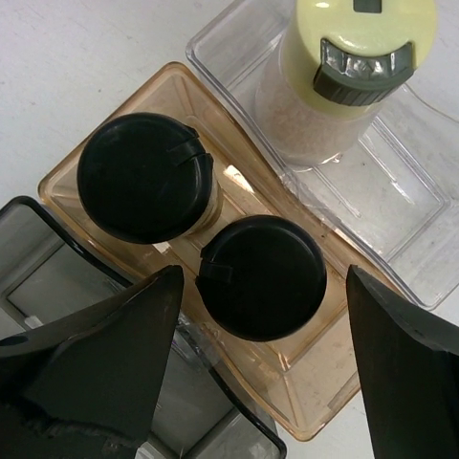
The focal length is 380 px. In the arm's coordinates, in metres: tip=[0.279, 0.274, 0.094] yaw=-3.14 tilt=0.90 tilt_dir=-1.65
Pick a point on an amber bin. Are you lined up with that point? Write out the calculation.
Amber bin: at (306, 397)
Going straight down, the gripper lands at: (263, 276)
Offset right in the picture ≈ 0.025 m
Offset up in the picture ≈ -0.065 m
Picture right, in the arm's axes = (cos(yaw), sin(yaw)) = (cos(-3.14), sin(-3.14)) = (-1.000, -0.002)
Picture up, in the arm's axes = (-sin(yaw), cos(yaw)) = (0.002, -1.000)
Move = offset right × picture right + offset up × picture up = 0.025 × (-1.000, -0.002) + (-0.065) × (0.002, -1.000) = (-0.025, 0.065) m
Goal = tip + move = (0.279, 0.274) + (-0.025, 0.065) = (0.254, 0.339) m
Distance to move = √((-0.025)² + 0.065²) = 0.070 m
Lined up (within 0.02 m)? 0.070 ≥ 0.02, so no
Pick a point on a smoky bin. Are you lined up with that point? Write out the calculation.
Smoky bin: at (21, 259)
Going straight down, the gripper lands at: (263, 276)
Offset right in the picture ≈ -0.125 m
Offset up in the picture ≈ 0.002 m
Picture right, in the arm's axes = (cos(yaw), sin(yaw)) = (cos(-3.14), sin(-3.14)) = (-1.000, -0.002)
Picture up, in the arm's axes = (-sin(yaw), cos(yaw)) = (0.002, -1.000)
Move = offset right × picture right + offset up × picture up = -0.125 × (-1.000, -0.002) + 0.002 × (0.002, -1.000) = (0.125, -0.002) m
Goal = tip + move = (0.279, 0.274) + (0.125, -0.002) = (0.404, 0.272) m
Distance to move = √(0.125² + (-0.002)²) = 0.125 m
Lined up (within 0.02 m)? 0.125 ≥ 0.02, so no
